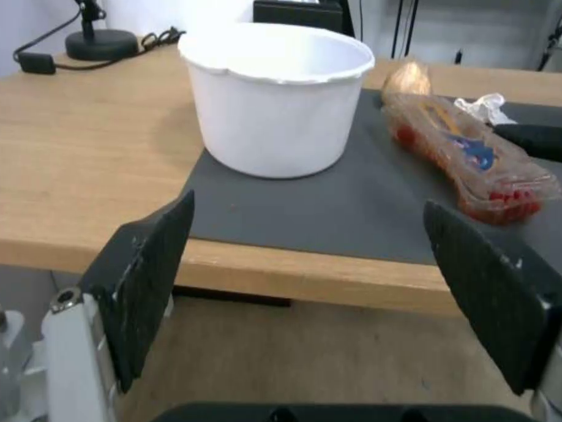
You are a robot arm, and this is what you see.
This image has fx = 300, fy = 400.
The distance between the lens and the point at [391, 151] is 0.40 metres.
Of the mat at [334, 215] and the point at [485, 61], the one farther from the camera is the point at [485, 61].
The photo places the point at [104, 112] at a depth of 0.45 metres.
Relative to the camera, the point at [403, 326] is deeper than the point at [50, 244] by 1.00 metres.
